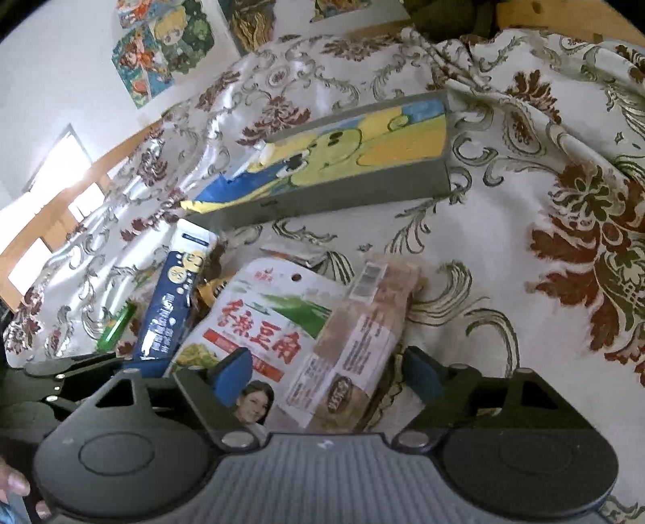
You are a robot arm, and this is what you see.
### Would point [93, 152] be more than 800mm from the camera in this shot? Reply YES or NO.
YES.

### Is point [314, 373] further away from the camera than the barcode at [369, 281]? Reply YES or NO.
NO.

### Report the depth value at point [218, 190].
428mm.

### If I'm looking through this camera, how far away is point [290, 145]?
487mm.

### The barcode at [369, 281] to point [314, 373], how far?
64mm.

